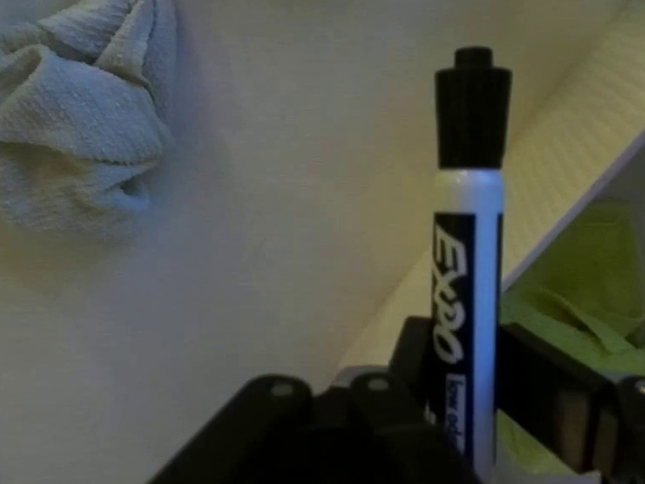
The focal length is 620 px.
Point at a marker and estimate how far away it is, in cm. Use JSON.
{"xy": [473, 84], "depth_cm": 13.7}
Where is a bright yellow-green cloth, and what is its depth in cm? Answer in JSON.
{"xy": [575, 300], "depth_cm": 41.3}
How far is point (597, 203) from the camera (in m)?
0.40
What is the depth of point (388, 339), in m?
0.42
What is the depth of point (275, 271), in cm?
45.7
